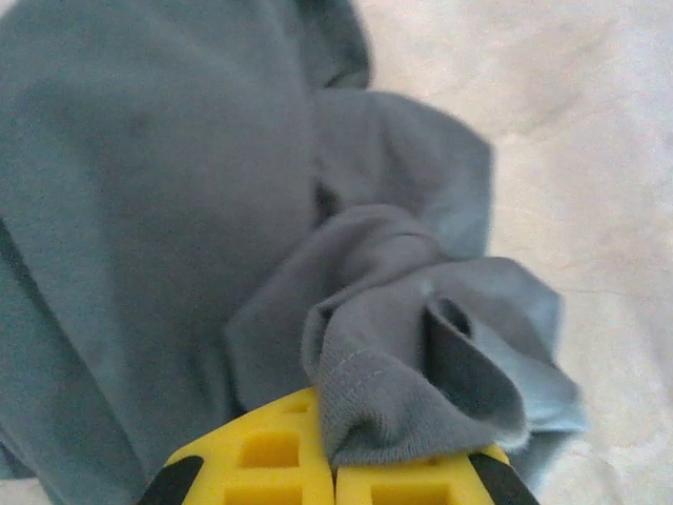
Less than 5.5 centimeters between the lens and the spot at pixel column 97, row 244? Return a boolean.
False
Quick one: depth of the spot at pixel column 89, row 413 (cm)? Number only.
13.4
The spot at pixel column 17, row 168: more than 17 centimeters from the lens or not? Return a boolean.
False
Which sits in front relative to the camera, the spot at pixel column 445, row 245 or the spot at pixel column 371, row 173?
spot at pixel column 371, row 173
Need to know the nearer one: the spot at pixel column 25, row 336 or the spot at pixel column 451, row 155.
spot at pixel column 25, row 336
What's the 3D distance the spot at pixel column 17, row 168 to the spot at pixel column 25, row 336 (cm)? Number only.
5.1
